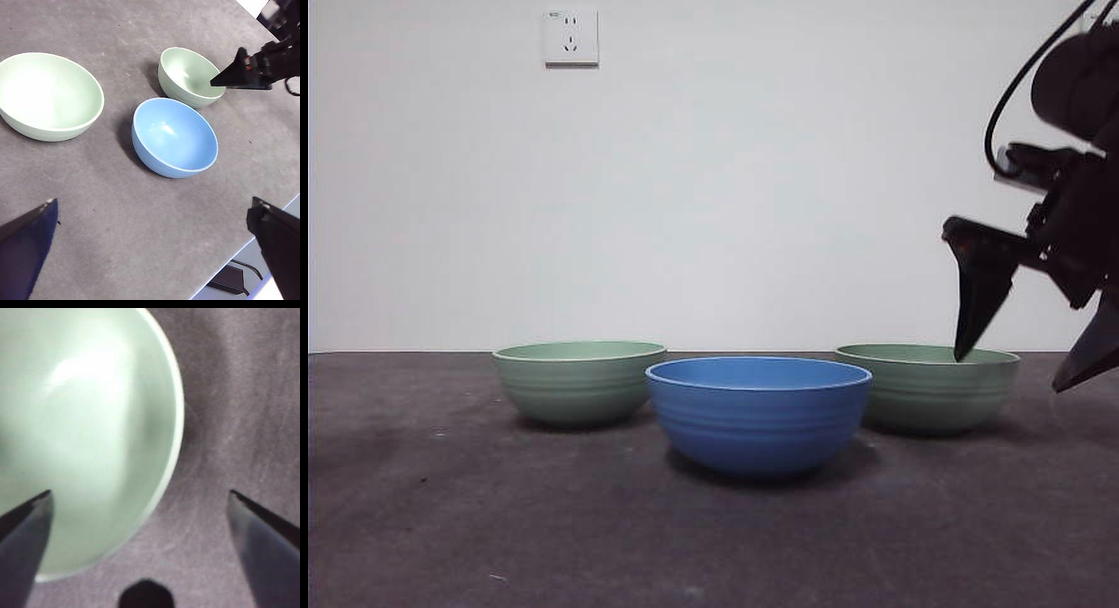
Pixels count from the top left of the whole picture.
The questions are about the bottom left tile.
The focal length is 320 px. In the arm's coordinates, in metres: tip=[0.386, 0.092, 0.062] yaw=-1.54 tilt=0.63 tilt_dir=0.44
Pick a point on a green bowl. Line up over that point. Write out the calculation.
Green bowl: pixel (44, 422)
Spot straight below the gripper: (145, 498)
Error right in the picture: about -0.079 m
Error up in the picture: about 0.048 m
Picture right, in the arm's axes = (cos(yaw), sin(yaw)) = (cos(-1.54), sin(-1.54)) = (0.031, -1.000)
Picture up, in the arm's axes = (-sin(yaw), cos(yaw)) = (1.000, 0.031)
Move = error right * picture right + error up * picture up = -0.079 * (0.031, -1.000) + 0.048 * (1.000, 0.031) = (0.046, 0.080) m
Goal = tip + move = (0.386, 0.092) + (0.046, 0.080) = (0.432, 0.172) m
Distance to move = sqrt(0.046^2 + 0.080^2) = 0.092 m
Lined up before moving (within 0.02 m)? 0.092 >= 0.02, so no
